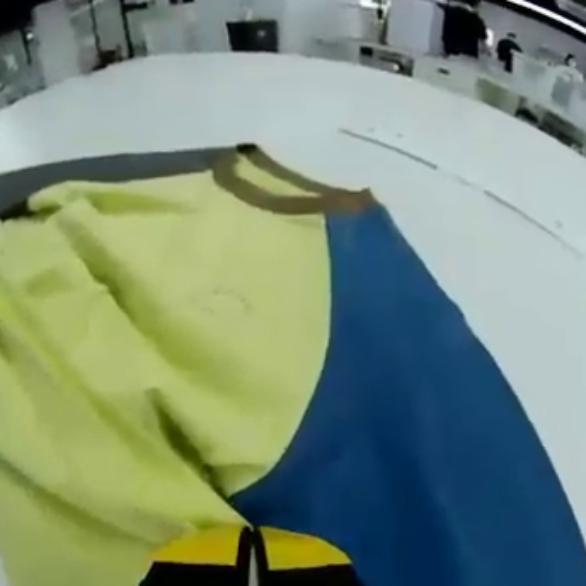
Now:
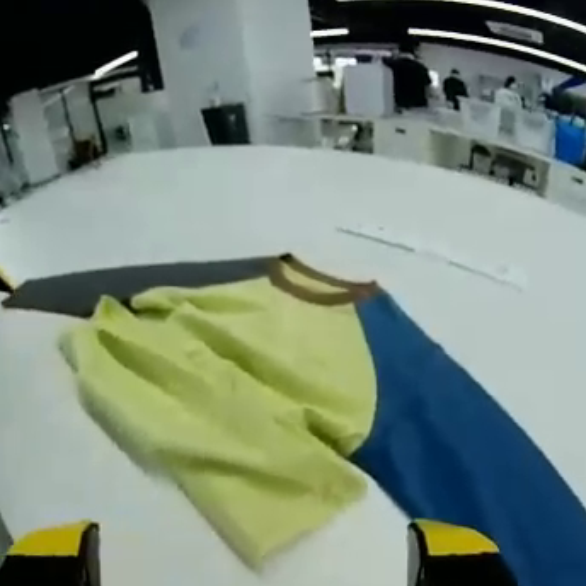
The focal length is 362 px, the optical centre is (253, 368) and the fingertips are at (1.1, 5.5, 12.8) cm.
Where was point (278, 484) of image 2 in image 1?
[85, 521]
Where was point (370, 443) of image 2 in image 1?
[275, 481]
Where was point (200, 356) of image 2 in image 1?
[58, 278]
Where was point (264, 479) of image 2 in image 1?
[65, 508]
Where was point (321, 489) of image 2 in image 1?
[151, 542]
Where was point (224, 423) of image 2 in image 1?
[34, 401]
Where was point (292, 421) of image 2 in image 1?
[131, 416]
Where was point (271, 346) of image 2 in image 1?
[164, 266]
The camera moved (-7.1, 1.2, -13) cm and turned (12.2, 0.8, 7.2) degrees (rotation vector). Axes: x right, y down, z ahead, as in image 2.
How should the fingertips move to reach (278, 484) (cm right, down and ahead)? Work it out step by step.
Same point in image 1: (85, 521)
Lens distortion: too large to triangulate
Depth by eye: about 22.6 cm
Right of the camera: about 1.7 cm
Down from the camera: about 7.5 cm
From the fingertips = (right, down, depth) - fingertips = (1.7, 7.5, 22.6) - (1.1, 5.5, 12.8) = (0.6, 2.0, 9.8) cm
Is that point where the fingertips would close? no
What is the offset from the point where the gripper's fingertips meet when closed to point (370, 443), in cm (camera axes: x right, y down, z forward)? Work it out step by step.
Same point in image 1: (275, 481)
Lens distortion: small
With the camera's turn undone = (275, 481) rotated by (-12.2, -0.8, -7.2) degrees = (292, 569)
Parallax in y = 569 - 443 = 126 px
Pixels from centre = 569 - 368 = 201 px
Depth = (focal length * move down - pixels from centre * move ahead) / parallax = (362 * 1.2 - 201 * (-13)) / 126 = (434.4 - (-2613)) / 126 = 3047.4 / 126 = 24.2 cm
Right of the camera: about 8.2 cm
Down from the camera: about 5.3 cm
From the fingertips = (right, down, depth) - fingertips = (8.2, 5.3, 24.2) - (1.1, 5.5, 12.8) = (7.1, -0.2, 11.4) cm
Is that point where the fingertips would close? no
